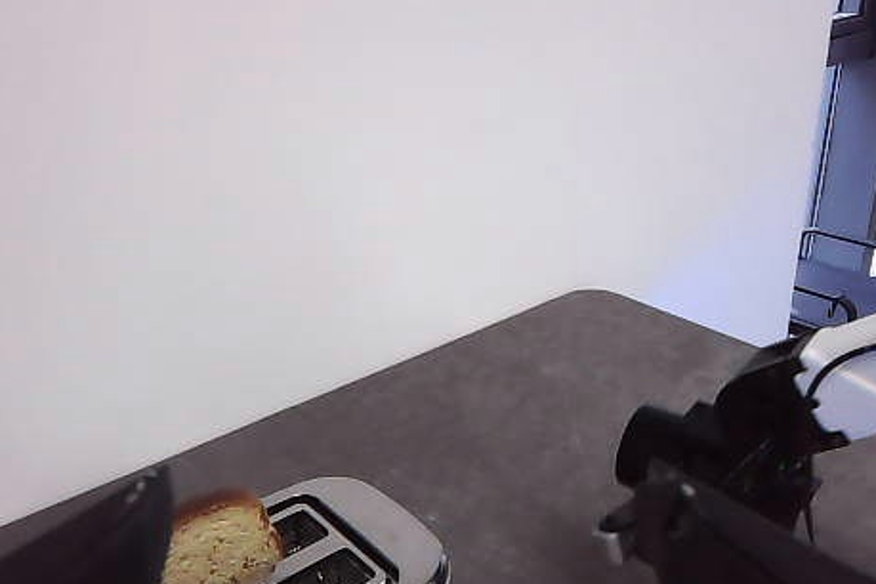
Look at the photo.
<question>how far left right up down to get on the bread at [226, 550]
Use centimetres.</question>
<answer>11.3 centimetres to the left / 25.5 centimetres down</answer>
<question>How far away along the pointing direction is the bread at [226, 550] from the gripper fingertips? Use centimetres.</question>
<answer>34.2 centimetres</answer>
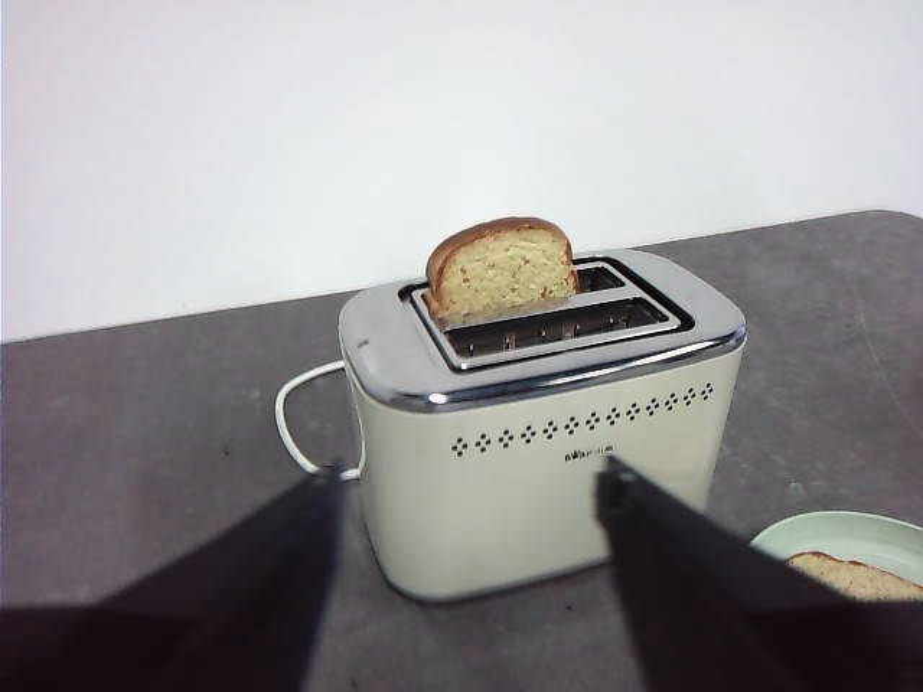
<question>How far away along the pointing direction is the bread at [511, 263] from the gripper fingertips? Use centimetres.</question>
<answer>30.6 centimetres</answer>
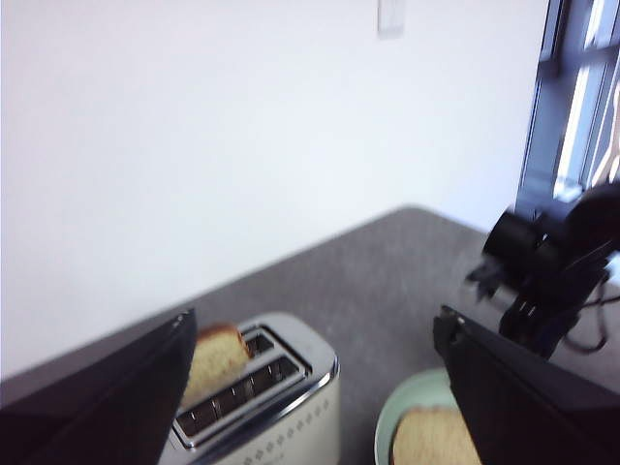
<question>How far away along the pointing direction is the bread at [424, 446] from the gripper fingertips? Use centimetres.</question>
<answer>25.1 centimetres</answer>
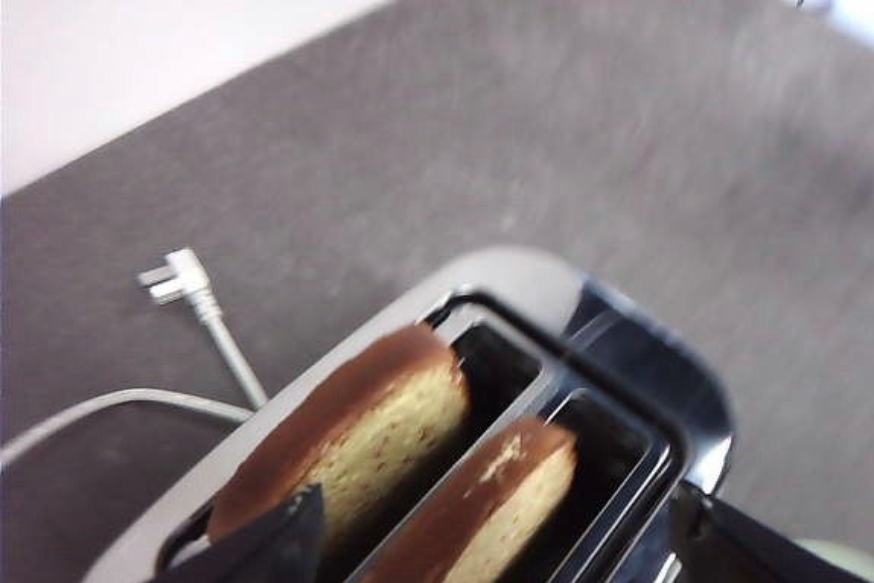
<question>How far away along the pointing direction is the bread at [451, 551] from the gripper fingertips? Use centimetres.</question>
<answer>5.4 centimetres</answer>
